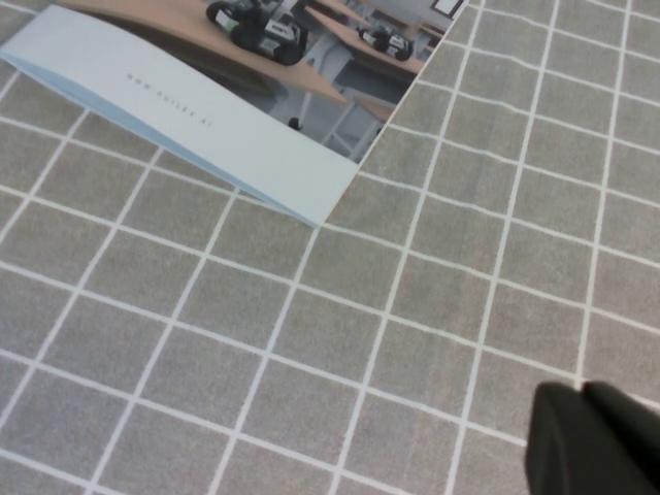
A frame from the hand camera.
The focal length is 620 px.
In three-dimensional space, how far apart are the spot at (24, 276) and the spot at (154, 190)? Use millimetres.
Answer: about 77 mm
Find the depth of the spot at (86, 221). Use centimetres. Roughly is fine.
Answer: about 32 cm
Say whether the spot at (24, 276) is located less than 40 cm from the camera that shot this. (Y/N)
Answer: Y
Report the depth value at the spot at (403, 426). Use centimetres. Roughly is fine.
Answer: about 28 cm
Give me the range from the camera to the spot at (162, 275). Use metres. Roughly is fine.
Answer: about 0.31 m
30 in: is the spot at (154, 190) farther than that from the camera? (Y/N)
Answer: N
